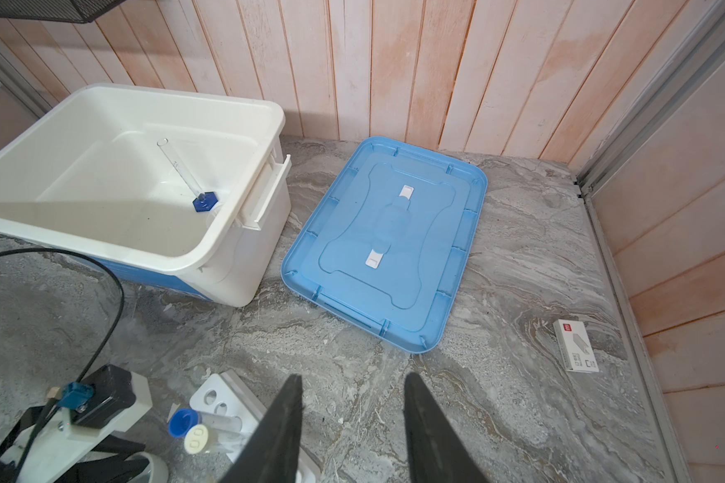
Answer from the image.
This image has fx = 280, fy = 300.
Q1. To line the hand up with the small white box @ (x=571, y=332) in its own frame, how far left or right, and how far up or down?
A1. Right by 27.9 cm, down by 17.5 cm.

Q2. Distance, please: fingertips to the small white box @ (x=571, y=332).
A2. 38.0 cm.

